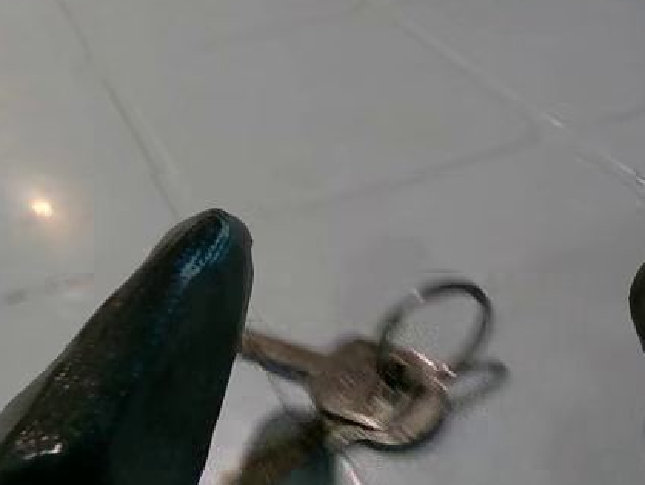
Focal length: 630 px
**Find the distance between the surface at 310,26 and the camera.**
About 9.4 in

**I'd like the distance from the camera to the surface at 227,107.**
About 8.0 in

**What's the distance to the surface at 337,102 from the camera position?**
About 7.8 in

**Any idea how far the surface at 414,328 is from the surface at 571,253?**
About 1.7 in

